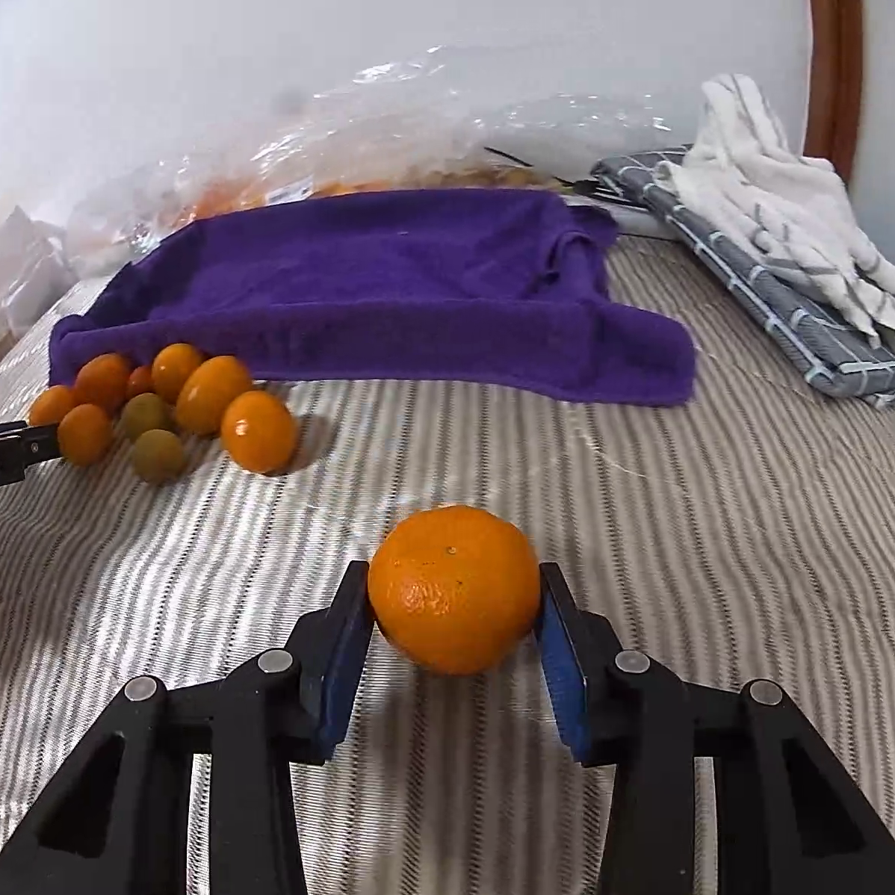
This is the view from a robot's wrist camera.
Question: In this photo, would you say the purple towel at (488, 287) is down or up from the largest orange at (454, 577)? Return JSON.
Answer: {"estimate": "up"}

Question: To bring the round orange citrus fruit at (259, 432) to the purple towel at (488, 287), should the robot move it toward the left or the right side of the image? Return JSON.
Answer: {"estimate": "right"}

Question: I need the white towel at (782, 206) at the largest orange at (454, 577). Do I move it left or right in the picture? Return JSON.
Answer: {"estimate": "left"}

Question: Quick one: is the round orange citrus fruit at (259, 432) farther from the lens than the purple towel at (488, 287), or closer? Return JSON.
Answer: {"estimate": "closer"}

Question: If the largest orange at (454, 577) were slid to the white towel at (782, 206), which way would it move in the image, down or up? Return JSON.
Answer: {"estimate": "up"}

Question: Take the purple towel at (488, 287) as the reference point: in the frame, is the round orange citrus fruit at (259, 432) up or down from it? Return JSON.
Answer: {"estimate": "down"}

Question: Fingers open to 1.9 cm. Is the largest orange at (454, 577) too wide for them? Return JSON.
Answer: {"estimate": true}

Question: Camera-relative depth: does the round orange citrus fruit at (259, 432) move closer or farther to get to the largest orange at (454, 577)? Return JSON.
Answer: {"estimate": "closer"}

